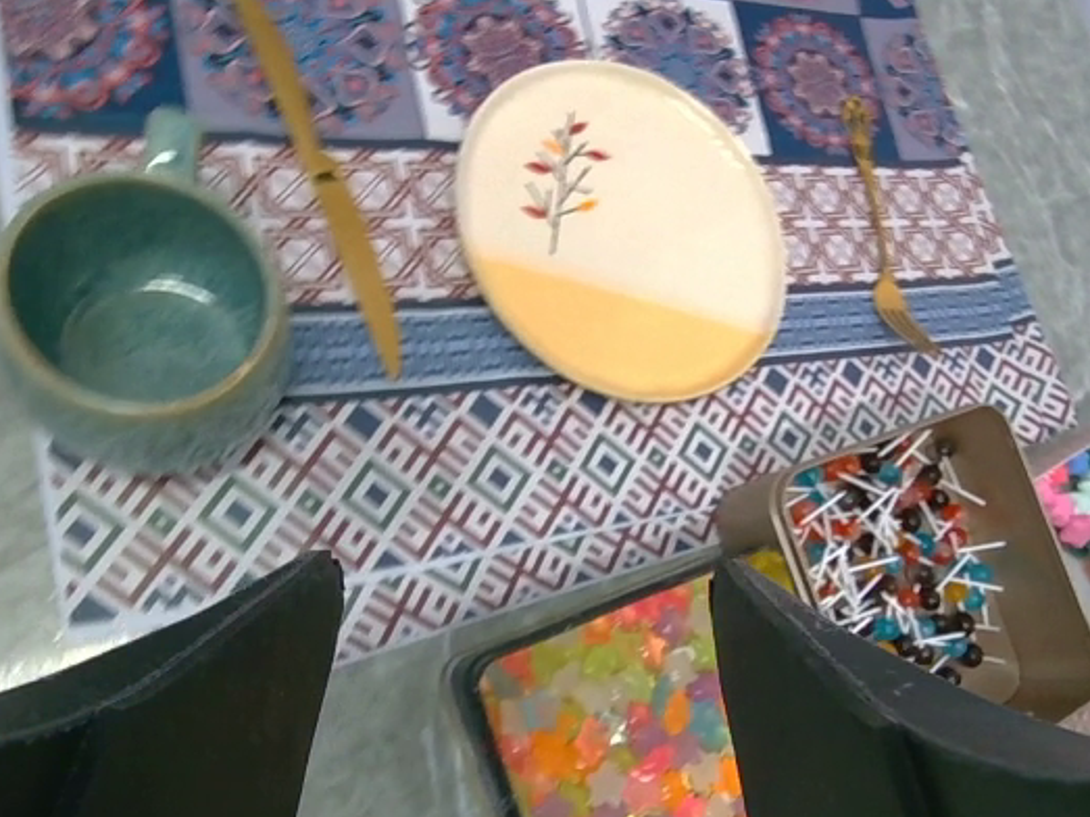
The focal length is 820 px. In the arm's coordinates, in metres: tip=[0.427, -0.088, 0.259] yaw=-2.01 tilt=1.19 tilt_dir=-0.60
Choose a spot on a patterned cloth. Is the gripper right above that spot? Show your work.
Patterned cloth: at (474, 484)
Where the gripper would land: (348, 654)
Gap right in the picture ≈ 0.053 m
Gap up in the picture ≈ 0.084 m
Picture right, in the arm's axes = (cos(yaw), sin(yaw)) = (cos(-2.01), sin(-2.01)) = (-0.425, -0.905)
Picture up, in the arm's axes = (-sin(yaw), cos(yaw)) = (0.905, -0.425)
Move = gap right × picture right + gap up × picture up = 0.053 × (-0.425, -0.905) + 0.084 × (0.905, -0.425) = (0.053, -0.084) m
New position = tip + move = (0.427, -0.088) + (0.053, -0.084) = (0.480, -0.172) m
Distance to move = √(0.053² + (-0.084)²) = 0.099 m
Lined up (within 0.02 m)? 0.099 ≥ 0.02, so no
